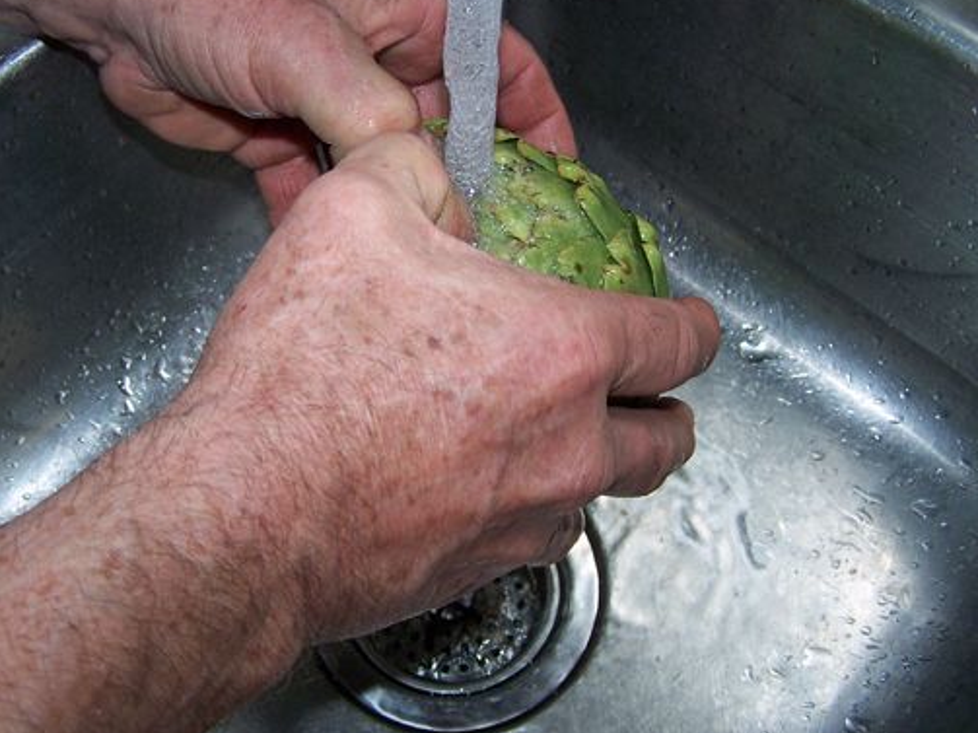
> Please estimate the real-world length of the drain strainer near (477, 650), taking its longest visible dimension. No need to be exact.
It's about 10 centimetres long.
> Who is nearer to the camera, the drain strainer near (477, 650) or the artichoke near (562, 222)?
The artichoke is the nearer one.
